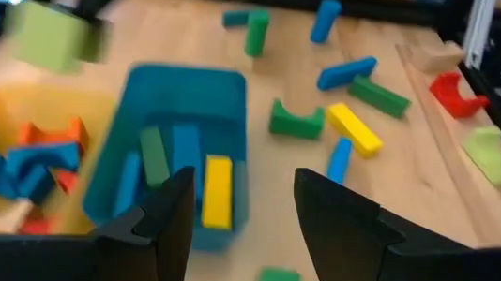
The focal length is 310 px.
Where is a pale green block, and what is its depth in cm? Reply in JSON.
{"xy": [50, 36], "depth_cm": 15.6}
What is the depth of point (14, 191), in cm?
27.8
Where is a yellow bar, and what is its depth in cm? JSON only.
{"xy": [217, 214], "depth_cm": 27.6}
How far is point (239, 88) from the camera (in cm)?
33.5
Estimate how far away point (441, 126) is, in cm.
38.8
